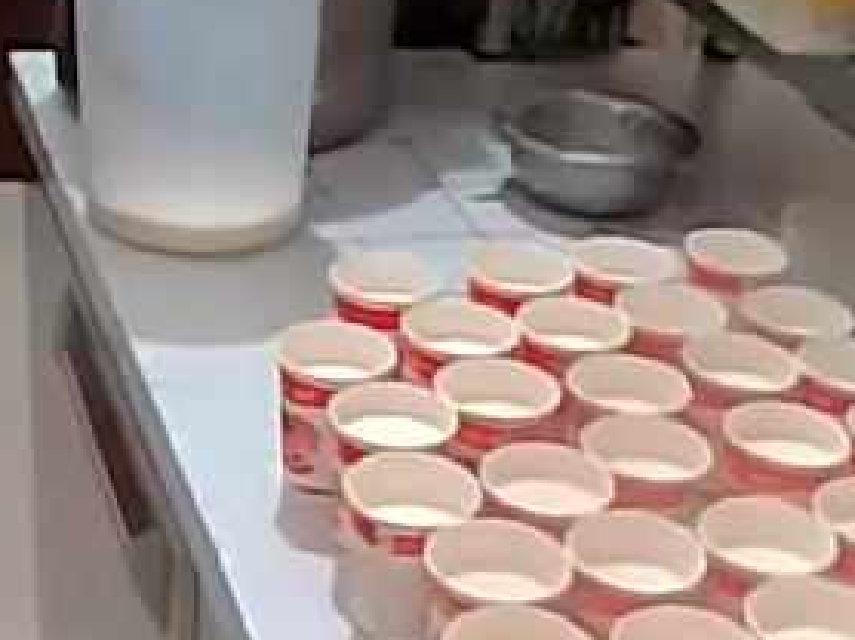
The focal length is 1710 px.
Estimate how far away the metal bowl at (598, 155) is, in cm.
140.8
